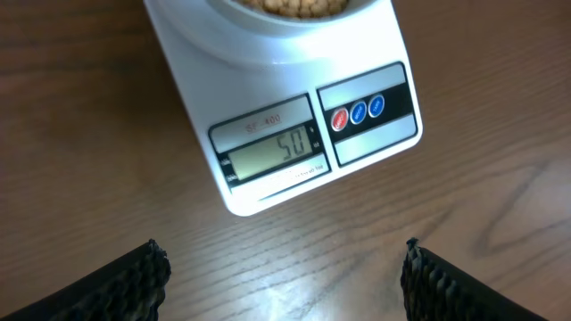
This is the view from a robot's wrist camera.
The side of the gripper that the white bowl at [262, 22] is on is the left.
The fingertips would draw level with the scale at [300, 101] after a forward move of 11 centimetres.
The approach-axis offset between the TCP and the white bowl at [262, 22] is 7 centimetres.
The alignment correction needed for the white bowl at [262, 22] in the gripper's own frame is 1 centimetre to the left and 7 centimetres up.
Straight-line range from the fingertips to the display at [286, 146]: 10 centimetres.
